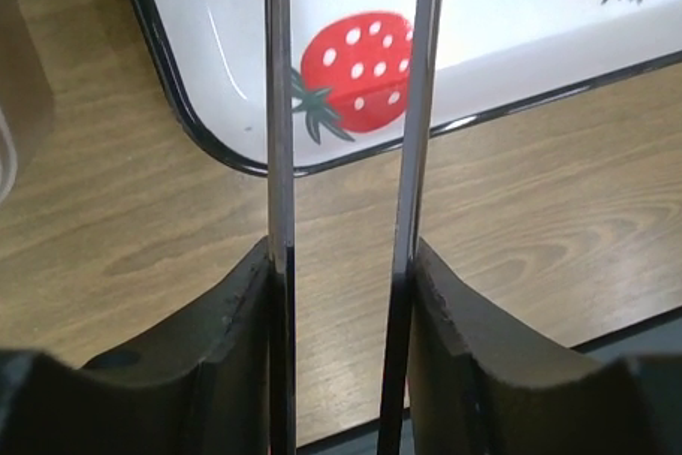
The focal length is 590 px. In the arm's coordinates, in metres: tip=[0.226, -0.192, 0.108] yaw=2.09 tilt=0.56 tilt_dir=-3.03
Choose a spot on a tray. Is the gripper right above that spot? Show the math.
Tray: pixel (539, 32)
Going straight down, the gripper lands at: (290, 147)
Offset right in the image ≈ 0.109 m
Offset up in the image ≈ 0.038 m
Image right, in the arm's axes = (cos(yaw), sin(yaw)) = (cos(2.09), sin(2.09)) = (-0.496, 0.868)
Image up, in the arm's axes = (-sin(yaw), cos(yaw)) = (-0.868, -0.496)
Move = offset right × image right + offset up × image up = 0.109 × (-0.496, 0.868) + 0.038 × (-0.868, -0.496) = (-0.087, 0.076) m
New position = tip + move = (0.226, -0.192) + (-0.087, 0.076) = (0.139, -0.116) m
Distance to move = √((-0.087)² + 0.076²) = 0.116 m
Lined up (within 0.02 m)? 0.116 ≥ 0.02, so no
